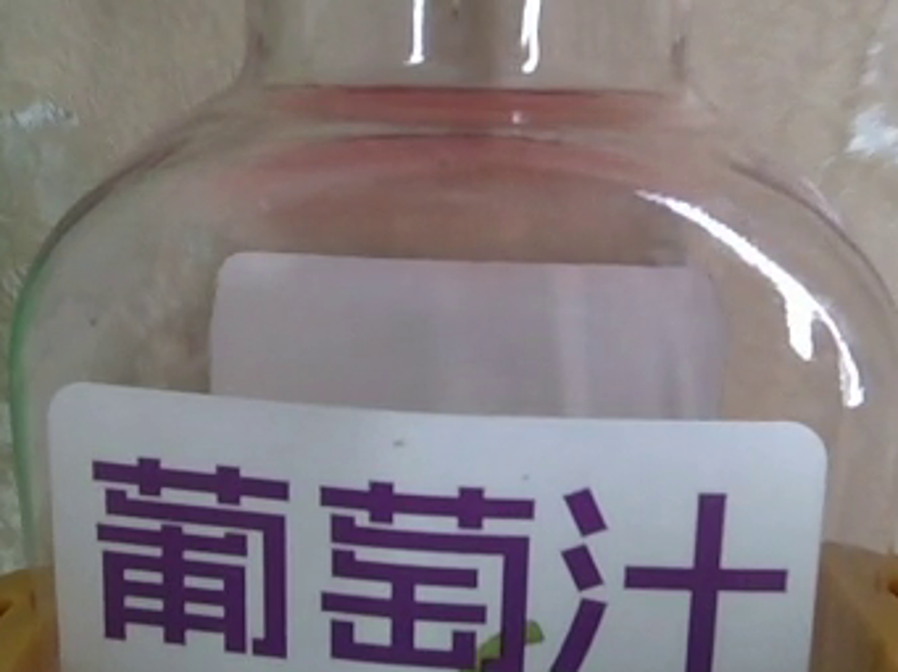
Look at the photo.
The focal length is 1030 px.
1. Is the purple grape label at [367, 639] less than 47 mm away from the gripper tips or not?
Yes
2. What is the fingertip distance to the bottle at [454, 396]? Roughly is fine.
4 cm
